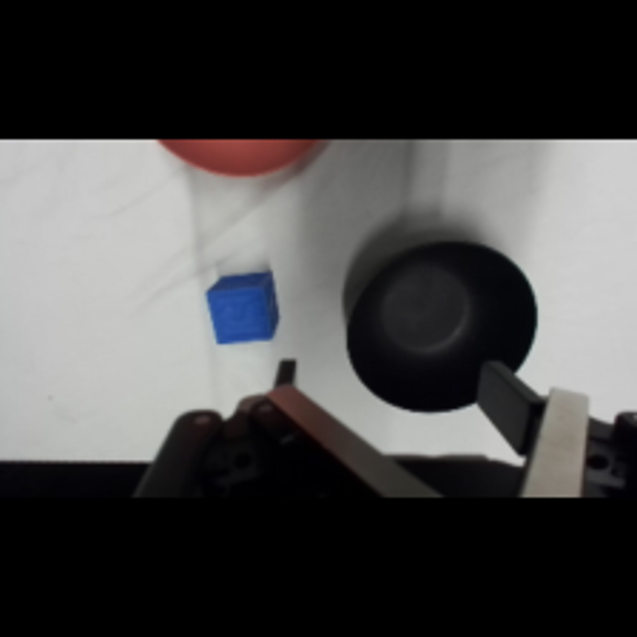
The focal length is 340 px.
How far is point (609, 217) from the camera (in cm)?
34.4
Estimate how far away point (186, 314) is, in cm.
38.4
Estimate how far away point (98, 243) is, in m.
0.35
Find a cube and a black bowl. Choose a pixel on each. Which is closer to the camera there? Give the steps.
Cube: at (243, 308), depth ≈ 33.2 cm
Black bowl: at (442, 325), depth ≈ 38.4 cm
Compare the depths: 33.2 < 38.4
Closer to the camera: cube
